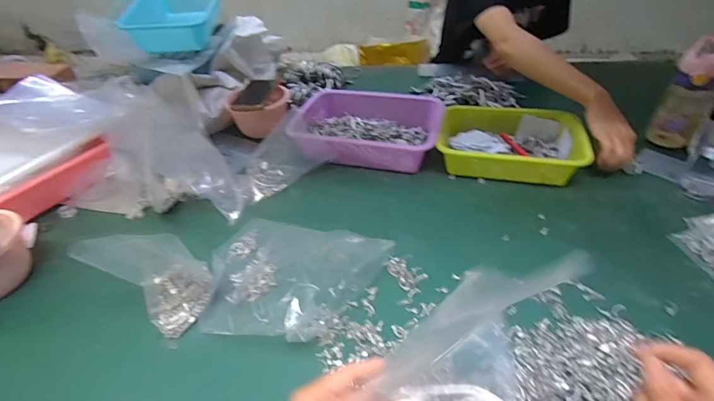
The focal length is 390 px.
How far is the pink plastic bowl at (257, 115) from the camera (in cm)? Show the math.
Endpoints: (226, 107), (288, 107)
Real span ≈ 15.0 cm
Span in the image = 288 - 226 = 62 px
Distance from the camera = focal length × real span / span in the image = 390 × 15.0 / 62 = 94.4 cm
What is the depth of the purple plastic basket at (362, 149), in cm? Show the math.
Endpoints: (288, 122), (436, 140)
Real span ≈ 32.9 cm
Span in the image = √((436 - 288)² + (140 - 122)²) = 149 px
Distance from the camera = focal length × real span / span in the image = 390 × 32.9 / 149 = 86.1 cm
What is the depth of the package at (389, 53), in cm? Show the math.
Endpoints: (359, 57), (429, 51)
Real span ≈ 31.4 cm
Span in the image = √((429 - 359)² + (57 - 51)²) = 70 px
Distance from the camera = focal length × real span / span in the image = 390 × 31.4 / 70 = 174.9 cm
